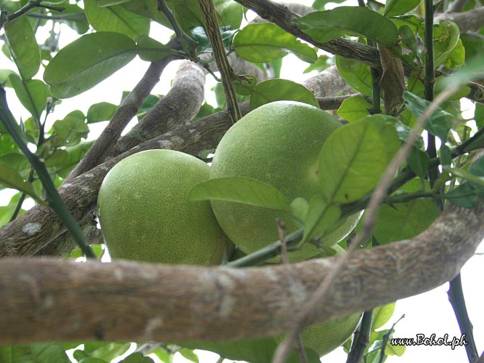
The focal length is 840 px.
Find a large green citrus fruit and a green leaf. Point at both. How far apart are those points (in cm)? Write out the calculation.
Large green citrus fruit: pixel (277, 165), depth ≈ 72.2 cm
Green leaf: pixel (348, 25), depth ≈ 76.7 cm
Difference across the image ≈ 14.5 cm
Depth difference = 76.7 − 72.2 = 4.5 cm
Straight-line distance = √(difference across the image² + depth difference²) = √(14.5² + 4.5²) = 15.2 cm
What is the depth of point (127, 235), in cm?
77.2
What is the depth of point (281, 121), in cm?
74.4
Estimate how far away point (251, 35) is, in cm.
91.2
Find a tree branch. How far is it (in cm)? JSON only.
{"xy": [121, 117], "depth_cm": 106.3}
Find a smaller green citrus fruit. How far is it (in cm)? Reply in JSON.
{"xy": [159, 210], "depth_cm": 77.1}
